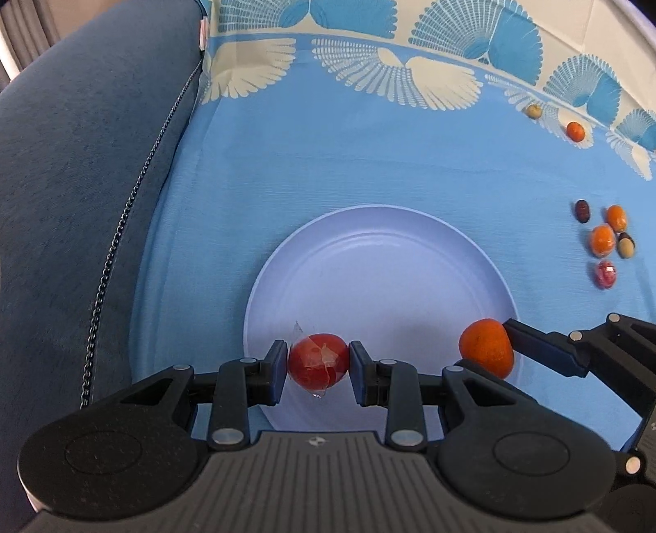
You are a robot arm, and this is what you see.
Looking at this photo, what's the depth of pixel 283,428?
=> 162 mm
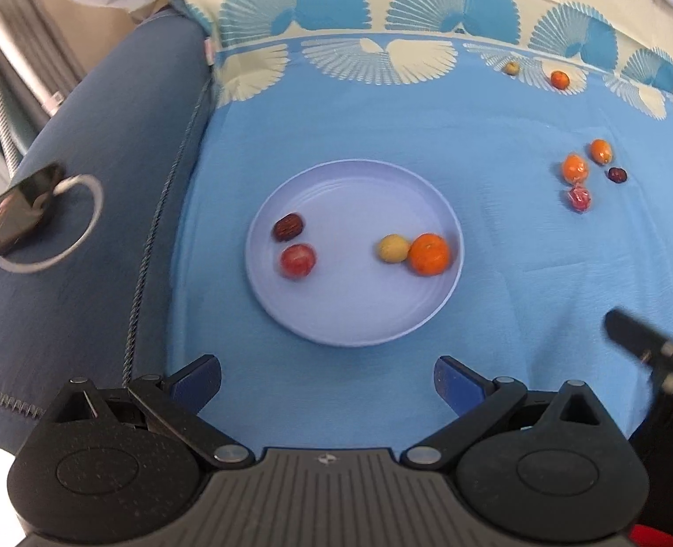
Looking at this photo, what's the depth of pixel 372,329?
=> 274 mm
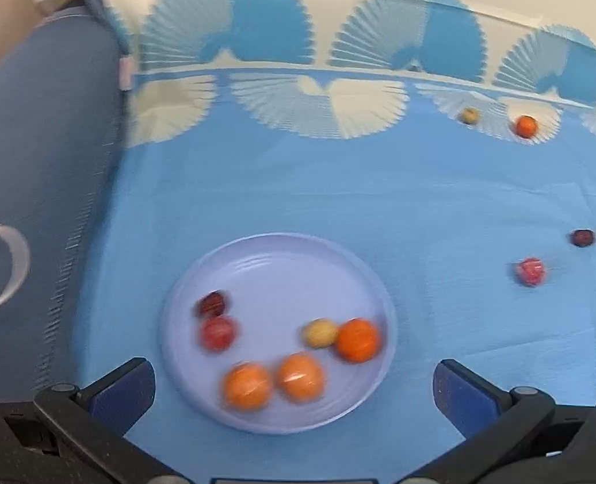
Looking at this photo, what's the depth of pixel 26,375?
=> 271 mm
